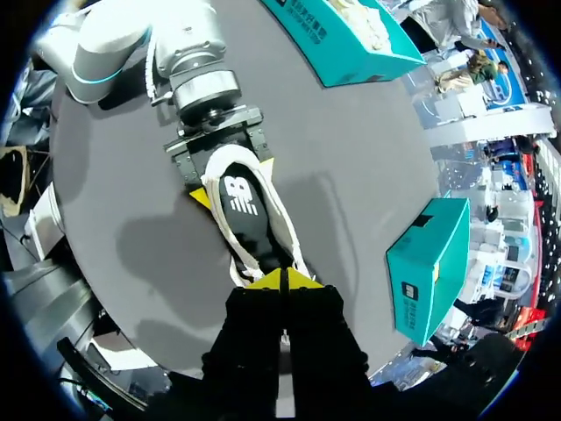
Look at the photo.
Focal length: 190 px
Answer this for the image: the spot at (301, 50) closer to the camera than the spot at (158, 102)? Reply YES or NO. NO
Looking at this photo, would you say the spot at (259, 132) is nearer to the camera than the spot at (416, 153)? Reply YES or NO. YES
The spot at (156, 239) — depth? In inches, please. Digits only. 9.3
